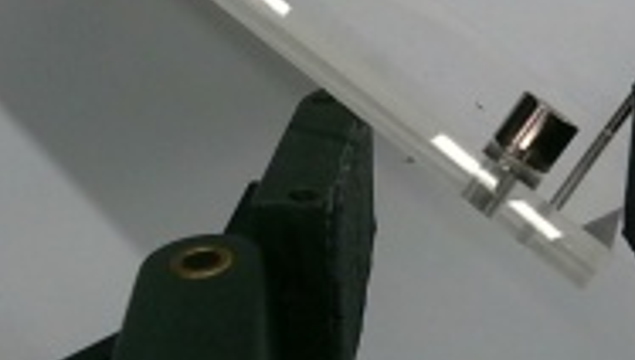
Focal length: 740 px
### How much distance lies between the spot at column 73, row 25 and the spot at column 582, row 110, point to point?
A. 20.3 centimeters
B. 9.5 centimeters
A

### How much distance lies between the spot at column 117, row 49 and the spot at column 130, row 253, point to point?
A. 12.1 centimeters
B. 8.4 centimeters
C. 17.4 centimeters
B

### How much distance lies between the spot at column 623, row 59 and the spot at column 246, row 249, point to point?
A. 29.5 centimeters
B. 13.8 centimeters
A

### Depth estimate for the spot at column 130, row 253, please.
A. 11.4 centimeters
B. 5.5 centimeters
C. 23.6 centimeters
C

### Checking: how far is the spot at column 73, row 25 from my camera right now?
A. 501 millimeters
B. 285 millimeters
B

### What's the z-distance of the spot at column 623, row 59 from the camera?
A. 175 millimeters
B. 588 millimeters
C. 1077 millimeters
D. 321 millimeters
D

